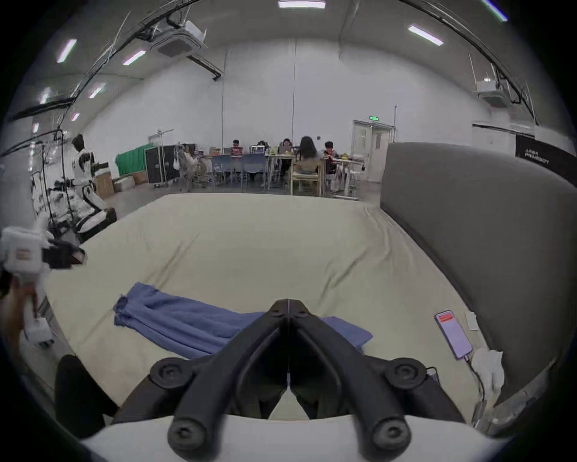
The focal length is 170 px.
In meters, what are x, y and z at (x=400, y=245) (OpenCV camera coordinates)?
(0.527, 0.068, 0.693)

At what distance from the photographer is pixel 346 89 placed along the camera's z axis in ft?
14.05

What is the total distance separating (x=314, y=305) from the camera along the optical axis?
16.69 inches

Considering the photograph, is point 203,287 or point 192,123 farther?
point 192,123

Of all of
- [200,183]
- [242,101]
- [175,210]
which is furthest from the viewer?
[242,101]

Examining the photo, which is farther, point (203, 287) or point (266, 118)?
point (266, 118)

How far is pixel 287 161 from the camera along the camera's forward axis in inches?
169.96

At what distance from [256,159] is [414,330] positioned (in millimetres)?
3310

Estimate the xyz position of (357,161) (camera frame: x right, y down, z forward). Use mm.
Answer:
(1287, -1285, 2843)

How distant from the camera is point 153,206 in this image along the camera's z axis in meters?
1.15

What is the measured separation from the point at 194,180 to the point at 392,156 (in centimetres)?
435.7

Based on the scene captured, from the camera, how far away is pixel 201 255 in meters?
0.59

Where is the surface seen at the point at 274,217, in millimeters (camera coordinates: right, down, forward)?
(-77, -80, 950)

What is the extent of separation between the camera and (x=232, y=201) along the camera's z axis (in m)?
1.20

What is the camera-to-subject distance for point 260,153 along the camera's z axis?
299.9 centimetres

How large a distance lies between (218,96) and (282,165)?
4.05 meters

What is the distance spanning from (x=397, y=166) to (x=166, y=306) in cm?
136.0

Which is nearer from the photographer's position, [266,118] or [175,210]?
[175,210]

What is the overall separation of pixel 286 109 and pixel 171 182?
15.623ft

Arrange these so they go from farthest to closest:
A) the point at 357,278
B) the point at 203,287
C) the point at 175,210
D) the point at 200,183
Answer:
the point at 200,183 → the point at 175,210 → the point at 357,278 → the point at 203,287

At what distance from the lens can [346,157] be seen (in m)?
2.96

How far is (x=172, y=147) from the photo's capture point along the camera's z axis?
13.962 feet

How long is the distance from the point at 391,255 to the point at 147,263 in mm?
988
